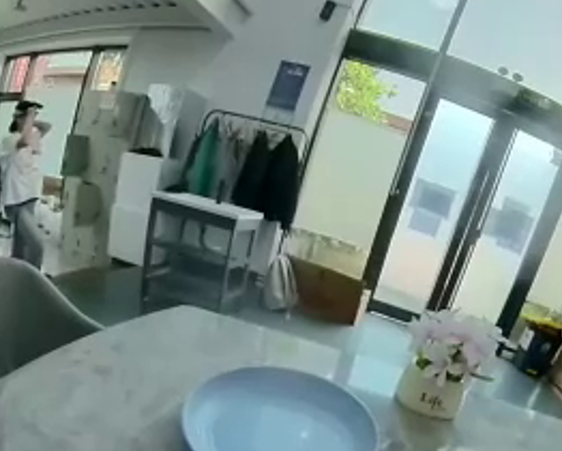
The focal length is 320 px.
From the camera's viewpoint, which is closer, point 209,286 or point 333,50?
point 209,286

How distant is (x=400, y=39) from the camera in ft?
10.186

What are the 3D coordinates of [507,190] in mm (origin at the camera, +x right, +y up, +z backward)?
(2152, 488, -2762)

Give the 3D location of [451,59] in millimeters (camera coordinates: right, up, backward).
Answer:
(1509, 1755, -2938)

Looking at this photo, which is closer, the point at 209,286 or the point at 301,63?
the point at 209,286

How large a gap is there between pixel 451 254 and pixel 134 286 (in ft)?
9.448

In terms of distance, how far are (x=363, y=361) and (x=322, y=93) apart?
3.025 metres

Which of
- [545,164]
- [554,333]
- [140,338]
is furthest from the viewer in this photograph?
[545,164]

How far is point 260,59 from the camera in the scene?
10.638 ft

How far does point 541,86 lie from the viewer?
262.7 centimetres

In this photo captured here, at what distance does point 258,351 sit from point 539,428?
0.591 meters

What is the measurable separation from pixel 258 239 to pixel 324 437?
2.585 meters

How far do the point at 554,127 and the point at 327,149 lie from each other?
230.7 cm

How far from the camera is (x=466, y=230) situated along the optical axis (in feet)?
9.406

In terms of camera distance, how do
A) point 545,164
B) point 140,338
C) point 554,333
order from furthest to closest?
point 545,164, point 554,333, point 140,338

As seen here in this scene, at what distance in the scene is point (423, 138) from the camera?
3046mm

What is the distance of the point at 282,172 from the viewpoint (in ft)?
9.442

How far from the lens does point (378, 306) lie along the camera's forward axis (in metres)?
3.125

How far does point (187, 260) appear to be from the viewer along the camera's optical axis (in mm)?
2937

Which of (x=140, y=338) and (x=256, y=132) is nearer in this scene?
(x=140, y=338)

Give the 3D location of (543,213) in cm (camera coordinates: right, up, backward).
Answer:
(253.6, 29.4, -260.0)

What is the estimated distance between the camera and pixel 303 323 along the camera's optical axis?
259.9cm

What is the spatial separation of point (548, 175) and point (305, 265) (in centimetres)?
259.4
